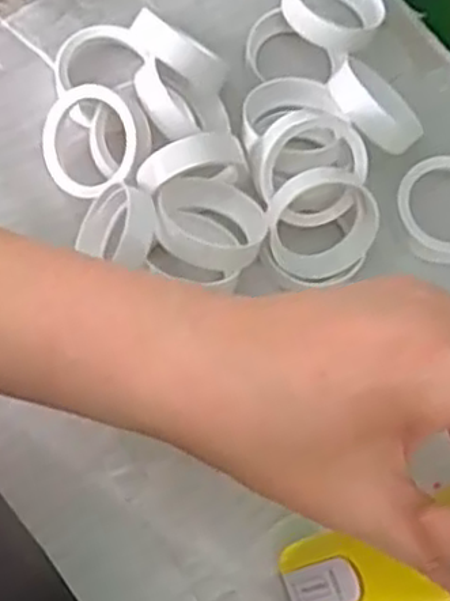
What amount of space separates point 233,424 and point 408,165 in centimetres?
23.3

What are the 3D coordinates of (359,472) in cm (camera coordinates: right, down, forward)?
(4.0, 5.1, 24.3)

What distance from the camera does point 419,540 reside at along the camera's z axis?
246mm

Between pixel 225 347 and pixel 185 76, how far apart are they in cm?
21.8

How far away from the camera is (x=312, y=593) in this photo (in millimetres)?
349

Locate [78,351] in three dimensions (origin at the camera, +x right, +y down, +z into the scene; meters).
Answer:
(-0.046, 0.016, 0.260)

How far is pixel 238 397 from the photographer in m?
0.24

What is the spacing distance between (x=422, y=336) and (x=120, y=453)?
0.20 metres

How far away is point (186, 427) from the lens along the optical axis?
250mm

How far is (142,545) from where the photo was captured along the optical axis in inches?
14.57

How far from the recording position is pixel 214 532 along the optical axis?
37.8 cm

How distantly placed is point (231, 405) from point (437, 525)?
0.07 metres

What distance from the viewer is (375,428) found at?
0.763ft

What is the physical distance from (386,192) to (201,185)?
0.301 ft

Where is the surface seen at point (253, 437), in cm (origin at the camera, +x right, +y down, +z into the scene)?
(0.8, 4.0, 24.0)

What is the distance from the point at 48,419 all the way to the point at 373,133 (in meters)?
0.21

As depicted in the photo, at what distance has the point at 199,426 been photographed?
247mm

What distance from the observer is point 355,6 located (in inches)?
18.19
